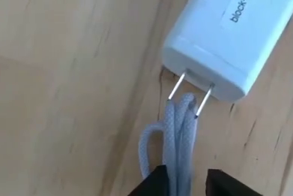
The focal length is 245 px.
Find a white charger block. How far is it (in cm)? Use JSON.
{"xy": [229, 43], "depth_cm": 9.1}
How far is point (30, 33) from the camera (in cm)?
11.4
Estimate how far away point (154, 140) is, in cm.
11.4
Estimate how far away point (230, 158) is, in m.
0.115
